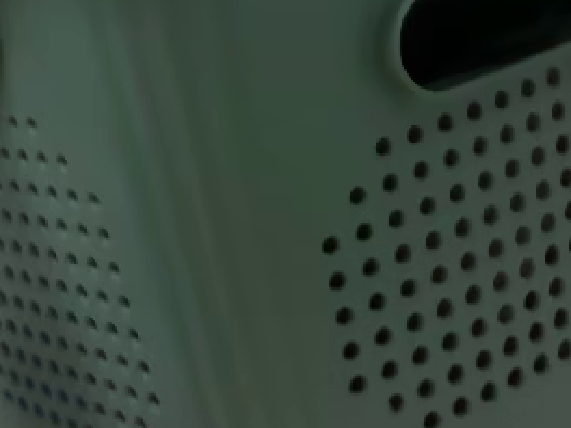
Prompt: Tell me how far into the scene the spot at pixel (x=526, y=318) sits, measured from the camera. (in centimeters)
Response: 39.0 centimeters.

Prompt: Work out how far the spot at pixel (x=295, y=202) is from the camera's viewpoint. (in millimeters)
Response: 332 millimeters.

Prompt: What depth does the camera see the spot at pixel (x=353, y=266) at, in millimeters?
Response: 347 millimeters.

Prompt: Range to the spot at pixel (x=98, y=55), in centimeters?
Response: 31.9 centimeters.

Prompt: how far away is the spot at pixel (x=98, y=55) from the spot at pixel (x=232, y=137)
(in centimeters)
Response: 3.9 centimeters.

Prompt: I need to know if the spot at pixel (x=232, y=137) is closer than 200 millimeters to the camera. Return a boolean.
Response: False

